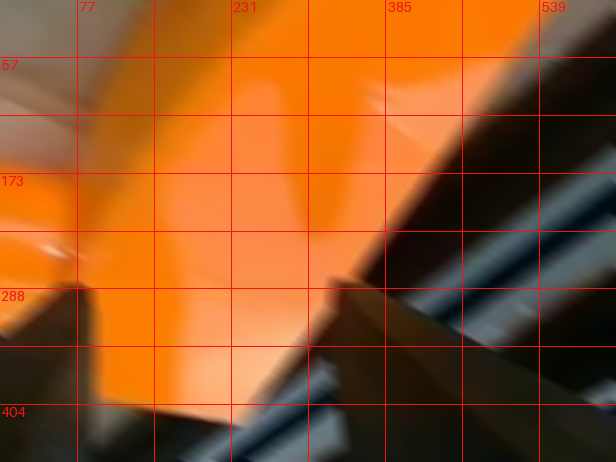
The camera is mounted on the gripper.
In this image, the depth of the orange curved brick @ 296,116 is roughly 4 inches.
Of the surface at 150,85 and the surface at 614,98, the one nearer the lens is the surface at 150,85.
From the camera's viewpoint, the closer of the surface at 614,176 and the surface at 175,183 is the surface at 175,183.
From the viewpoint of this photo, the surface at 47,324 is 3 inches away.
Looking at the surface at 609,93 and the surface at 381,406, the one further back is the surface at 609,93.
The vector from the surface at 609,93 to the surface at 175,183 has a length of 3 inches.
